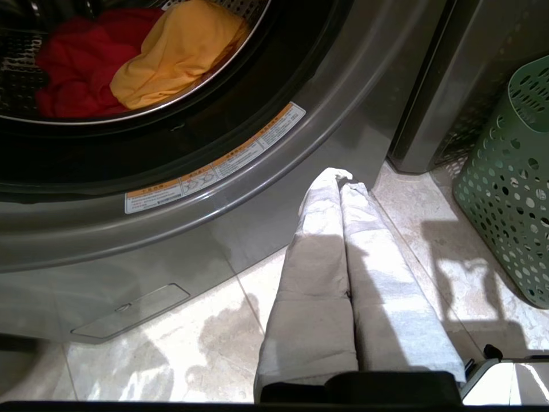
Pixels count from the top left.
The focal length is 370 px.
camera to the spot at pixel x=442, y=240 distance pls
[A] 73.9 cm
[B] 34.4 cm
A
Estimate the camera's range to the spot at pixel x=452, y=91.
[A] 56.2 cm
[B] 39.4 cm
A
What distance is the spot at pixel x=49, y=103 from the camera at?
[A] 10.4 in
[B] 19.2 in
B
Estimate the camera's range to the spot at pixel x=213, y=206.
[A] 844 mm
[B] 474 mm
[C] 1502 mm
B
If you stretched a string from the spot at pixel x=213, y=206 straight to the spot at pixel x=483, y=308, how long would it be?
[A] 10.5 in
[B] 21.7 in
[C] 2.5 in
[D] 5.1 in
B
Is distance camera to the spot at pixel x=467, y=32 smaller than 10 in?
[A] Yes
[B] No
B
